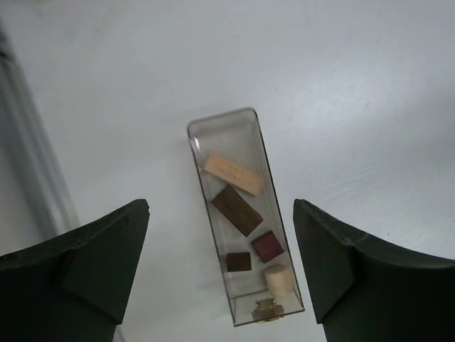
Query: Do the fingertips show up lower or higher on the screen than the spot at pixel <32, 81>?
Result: lower
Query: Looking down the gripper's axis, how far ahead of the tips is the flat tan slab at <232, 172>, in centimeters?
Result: 14.6 centimeters
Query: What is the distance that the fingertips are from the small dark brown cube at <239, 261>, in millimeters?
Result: 223 millimeters
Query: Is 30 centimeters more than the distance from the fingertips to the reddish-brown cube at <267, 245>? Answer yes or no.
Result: yes
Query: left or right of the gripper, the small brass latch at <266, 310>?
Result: right
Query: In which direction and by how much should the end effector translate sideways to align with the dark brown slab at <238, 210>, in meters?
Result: right: 0.017 meters
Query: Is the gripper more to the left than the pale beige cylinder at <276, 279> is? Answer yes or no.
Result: yes
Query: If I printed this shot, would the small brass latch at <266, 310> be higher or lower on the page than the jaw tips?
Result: lower
